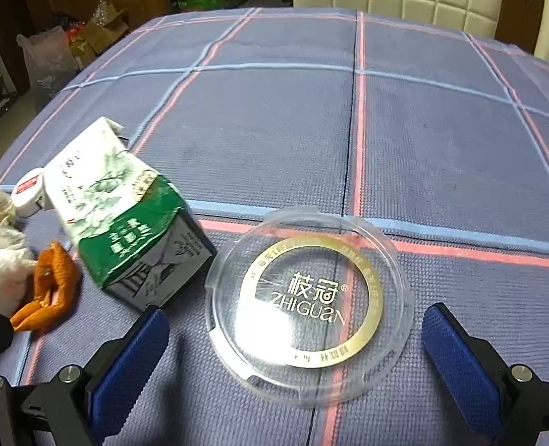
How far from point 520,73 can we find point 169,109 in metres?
0.38

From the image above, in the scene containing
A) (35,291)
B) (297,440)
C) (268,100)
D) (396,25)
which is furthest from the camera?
(396,25)

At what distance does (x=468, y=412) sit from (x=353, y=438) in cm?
4.6

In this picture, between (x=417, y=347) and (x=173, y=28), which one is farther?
(x=173, y=28)

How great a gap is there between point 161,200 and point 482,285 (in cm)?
14.6

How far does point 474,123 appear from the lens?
0.627 ft

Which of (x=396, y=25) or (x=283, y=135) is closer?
(x=283, y=135)

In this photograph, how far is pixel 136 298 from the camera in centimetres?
11.2

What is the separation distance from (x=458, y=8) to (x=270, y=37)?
1.292 feet

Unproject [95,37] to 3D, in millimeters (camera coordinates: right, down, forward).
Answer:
(-1247, -1251, 1580)

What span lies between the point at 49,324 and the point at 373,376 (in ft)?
0.51

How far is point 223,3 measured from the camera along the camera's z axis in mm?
2072

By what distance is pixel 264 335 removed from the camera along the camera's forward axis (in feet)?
0.39

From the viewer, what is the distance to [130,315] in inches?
5.07

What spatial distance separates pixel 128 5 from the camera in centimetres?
157.9

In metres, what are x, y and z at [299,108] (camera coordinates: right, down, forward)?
(0.017, -0.080, 0.207)

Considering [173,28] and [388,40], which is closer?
[388,40]

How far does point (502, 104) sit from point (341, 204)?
0.20m

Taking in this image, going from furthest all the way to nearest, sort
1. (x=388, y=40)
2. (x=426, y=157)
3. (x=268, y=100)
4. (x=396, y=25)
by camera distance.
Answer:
(x=396, y=25), (x=388, y=40), (x=268, y=100), (x=426, y=157)

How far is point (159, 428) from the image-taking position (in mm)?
99

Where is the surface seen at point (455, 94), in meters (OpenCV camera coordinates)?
(0.152, -0.110, 0.215)

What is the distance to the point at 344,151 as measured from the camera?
178 mm

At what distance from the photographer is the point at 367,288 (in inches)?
5.00
